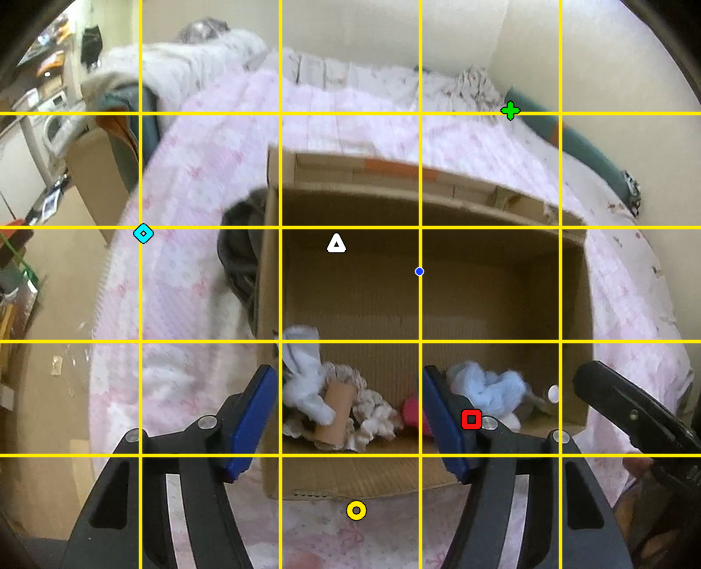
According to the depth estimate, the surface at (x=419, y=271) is 25.3 cm from the camera.
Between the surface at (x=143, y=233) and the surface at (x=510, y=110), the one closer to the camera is the surface at (x=143, y=233).
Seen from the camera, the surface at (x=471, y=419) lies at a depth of 7.7 cm.
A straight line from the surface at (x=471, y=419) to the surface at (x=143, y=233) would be 37.2 cm long.
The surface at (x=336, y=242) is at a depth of 22.2 cm.
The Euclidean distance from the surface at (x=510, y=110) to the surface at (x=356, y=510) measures 161.0 cm.
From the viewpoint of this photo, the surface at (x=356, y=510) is 17.1 cm away.
